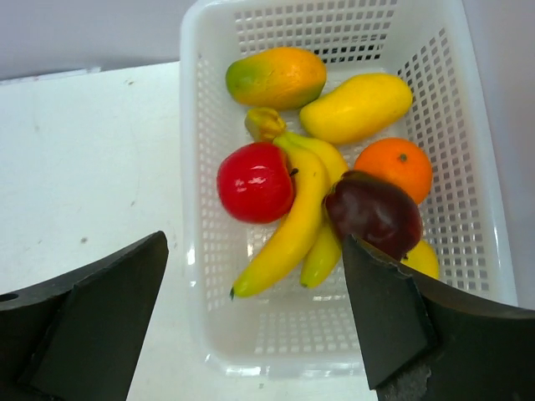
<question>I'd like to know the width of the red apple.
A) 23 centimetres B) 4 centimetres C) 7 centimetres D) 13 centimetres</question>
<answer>C</answer>
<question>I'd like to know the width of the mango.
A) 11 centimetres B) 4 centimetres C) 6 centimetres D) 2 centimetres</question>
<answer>C</answer>
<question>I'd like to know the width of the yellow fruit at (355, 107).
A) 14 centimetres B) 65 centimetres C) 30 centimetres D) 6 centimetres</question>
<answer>D</answer>
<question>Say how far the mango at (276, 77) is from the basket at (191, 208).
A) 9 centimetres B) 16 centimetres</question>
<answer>B</answer>
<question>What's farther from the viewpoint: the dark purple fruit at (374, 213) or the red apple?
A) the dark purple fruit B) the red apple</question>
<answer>B</answer>
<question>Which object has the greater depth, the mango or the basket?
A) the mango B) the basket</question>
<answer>A</answer>
